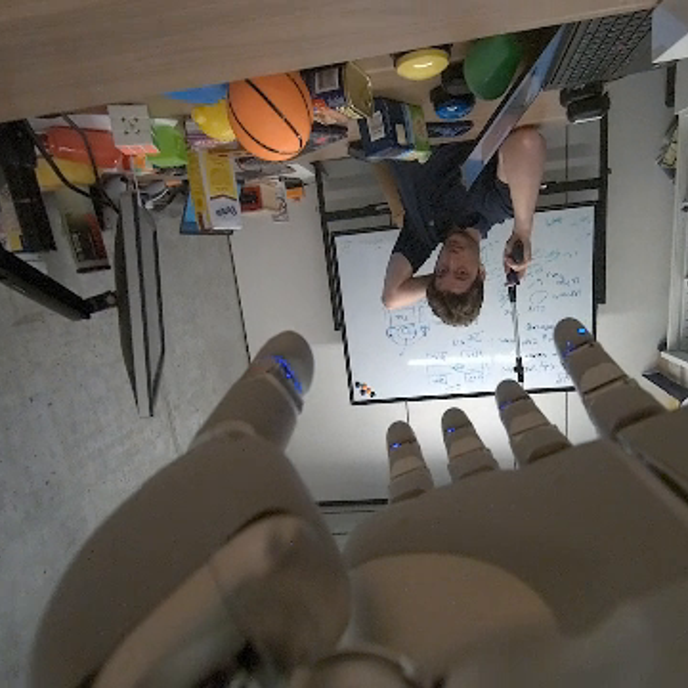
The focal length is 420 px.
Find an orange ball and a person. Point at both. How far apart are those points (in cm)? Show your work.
Orange ball: pixel (268, 117), depth: about 53.7 cm
Person: pixel (453, 239), depth: about 141.6 cm
Difference across the image: about 38.4 cm
Depth difference = 141.6 - 53.7 = 87.9 cm
Distance = sqrt(difference across the image^2 + depth difference^2) = sqrt(38.4^2 + 87.9^2) = 95.9 cm
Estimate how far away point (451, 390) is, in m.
2.08
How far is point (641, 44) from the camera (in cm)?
62.4
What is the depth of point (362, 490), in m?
2.54
